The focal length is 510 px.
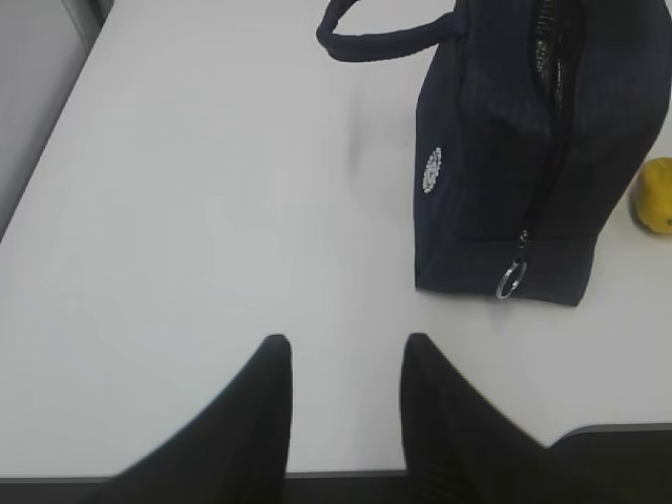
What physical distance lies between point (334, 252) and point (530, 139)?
7.87 inches

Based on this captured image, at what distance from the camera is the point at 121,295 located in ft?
1.42

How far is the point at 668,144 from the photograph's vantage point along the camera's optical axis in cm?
49.0

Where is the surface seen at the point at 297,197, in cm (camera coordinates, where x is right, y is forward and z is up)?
(-3.6, 48.4, 3.5)

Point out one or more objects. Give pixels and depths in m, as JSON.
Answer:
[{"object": "lunch bag", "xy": [494, 158], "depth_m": 0.303}, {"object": "lemon", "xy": [656, 193], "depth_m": 0.420}]

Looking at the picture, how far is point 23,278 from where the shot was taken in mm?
452

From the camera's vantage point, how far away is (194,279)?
436mm

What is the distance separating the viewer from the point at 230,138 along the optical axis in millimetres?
543

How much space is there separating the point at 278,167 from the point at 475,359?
260 millimetres

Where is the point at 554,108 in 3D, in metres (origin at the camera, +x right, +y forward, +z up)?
(0.120, 0.285, 0.069)

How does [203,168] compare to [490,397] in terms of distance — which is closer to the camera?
[490,397]

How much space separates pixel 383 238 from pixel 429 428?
0.36m

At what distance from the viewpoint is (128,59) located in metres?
0.65

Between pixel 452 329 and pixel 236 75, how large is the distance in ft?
1.30

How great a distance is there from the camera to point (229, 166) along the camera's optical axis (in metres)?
0.52

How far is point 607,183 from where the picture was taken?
307 mm

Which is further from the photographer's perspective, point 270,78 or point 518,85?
point 270,78

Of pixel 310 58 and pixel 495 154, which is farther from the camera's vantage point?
pixel 310 58
